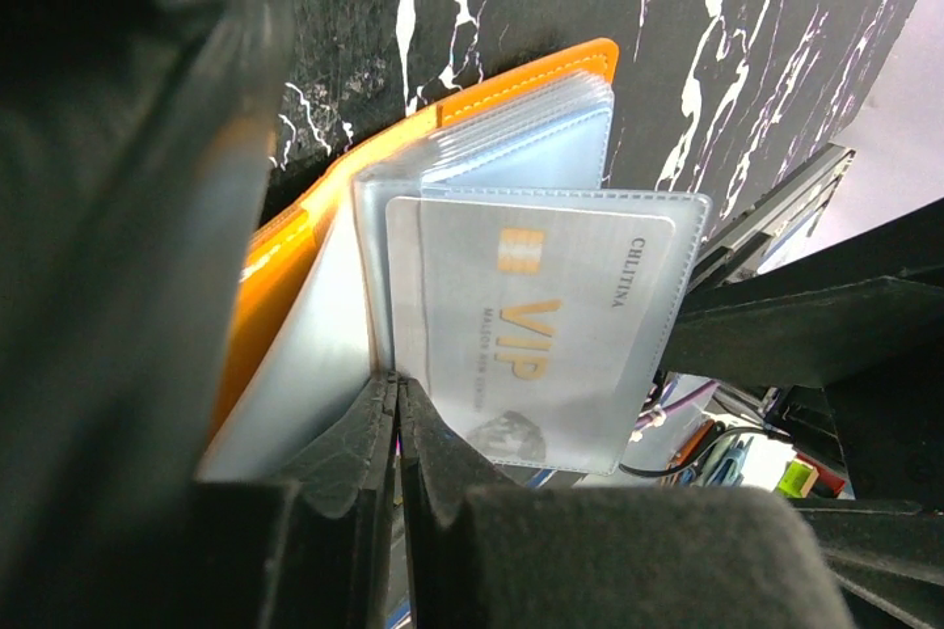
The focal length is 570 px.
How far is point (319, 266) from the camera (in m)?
0.103
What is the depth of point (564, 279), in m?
0.115
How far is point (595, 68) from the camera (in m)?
0.143
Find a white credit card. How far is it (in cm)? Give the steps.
Location: (535, 287)
Endpoints: (393, 332), (666, 332)
Apparent size = 666 - 393 = 273 px
Real size: about 6.0 cm
Depth = focal length * real size / apparent size = 570 * 6.0 / 273 = 12.5 cm
